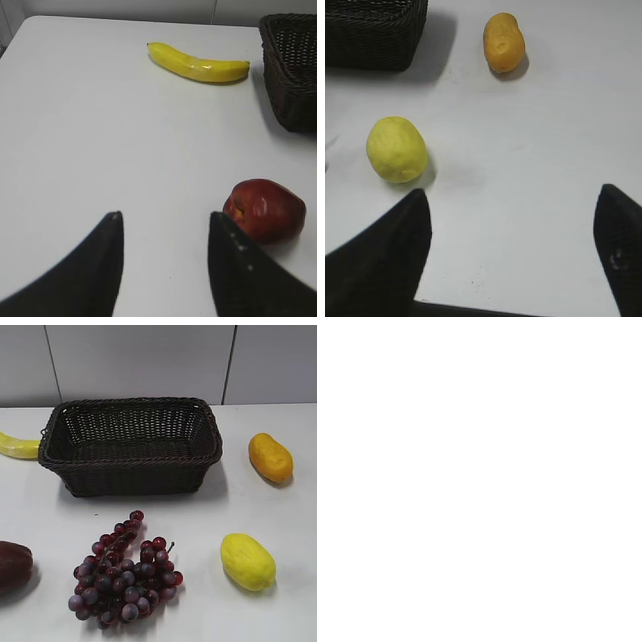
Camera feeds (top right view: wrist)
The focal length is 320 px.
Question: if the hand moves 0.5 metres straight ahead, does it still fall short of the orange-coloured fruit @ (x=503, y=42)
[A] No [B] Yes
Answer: [A]

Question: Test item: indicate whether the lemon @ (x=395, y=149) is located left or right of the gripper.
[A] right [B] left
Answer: [B]

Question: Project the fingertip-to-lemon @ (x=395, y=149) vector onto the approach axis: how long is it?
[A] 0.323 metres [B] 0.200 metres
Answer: [B]

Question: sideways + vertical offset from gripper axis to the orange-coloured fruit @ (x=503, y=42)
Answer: left by 0.008 metres, up by 0.018 metres

